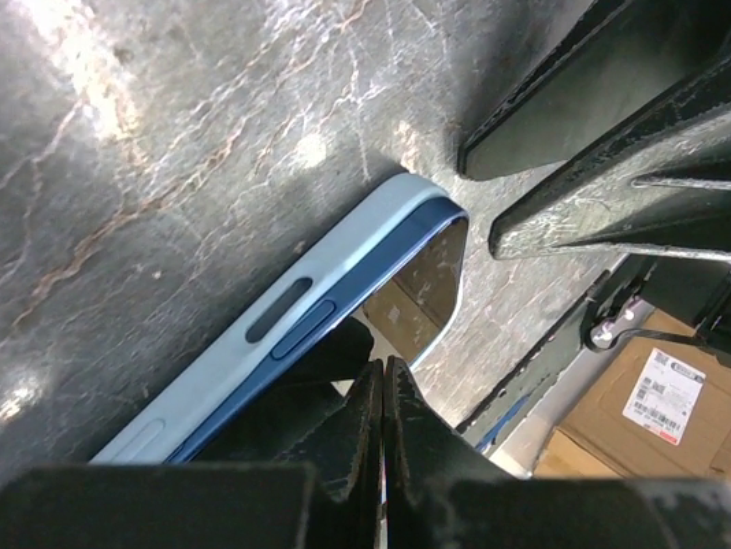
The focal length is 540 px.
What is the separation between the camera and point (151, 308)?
0.101 metres

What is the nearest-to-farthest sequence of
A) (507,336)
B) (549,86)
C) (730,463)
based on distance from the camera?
(549,86), (507,336), (730,463)

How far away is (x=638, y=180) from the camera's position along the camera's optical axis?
0.390ft

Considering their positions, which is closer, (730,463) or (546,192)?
(546,192)

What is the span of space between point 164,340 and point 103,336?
0.044 feet

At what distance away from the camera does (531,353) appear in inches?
14.61

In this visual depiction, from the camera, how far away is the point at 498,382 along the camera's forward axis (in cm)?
35.6

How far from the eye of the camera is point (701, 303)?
16.71 inches

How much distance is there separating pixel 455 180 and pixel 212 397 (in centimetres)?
9.3

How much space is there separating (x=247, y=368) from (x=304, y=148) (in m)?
0.046

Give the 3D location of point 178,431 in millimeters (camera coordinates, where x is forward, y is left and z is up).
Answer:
(104, 36, -30)

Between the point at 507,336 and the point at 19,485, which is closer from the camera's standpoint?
the point at 19,485

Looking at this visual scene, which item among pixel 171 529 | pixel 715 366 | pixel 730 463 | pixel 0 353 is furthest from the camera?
pixel 715 366

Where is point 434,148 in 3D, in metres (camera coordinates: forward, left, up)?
(0.141, -0.018, 0.033)

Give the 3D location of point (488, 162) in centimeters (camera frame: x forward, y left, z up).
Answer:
(15.3, -3.5, 3.2)

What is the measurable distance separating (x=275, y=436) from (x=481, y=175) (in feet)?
0.302

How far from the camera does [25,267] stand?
3.14 inches

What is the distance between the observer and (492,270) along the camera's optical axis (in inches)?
8.73

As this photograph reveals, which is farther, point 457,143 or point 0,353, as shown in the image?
point 457,143

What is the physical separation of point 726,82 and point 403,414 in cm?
9.0

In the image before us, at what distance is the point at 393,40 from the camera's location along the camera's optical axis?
0.358 ft

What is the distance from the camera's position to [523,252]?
0.442 ft

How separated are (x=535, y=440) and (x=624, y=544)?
0.655 m
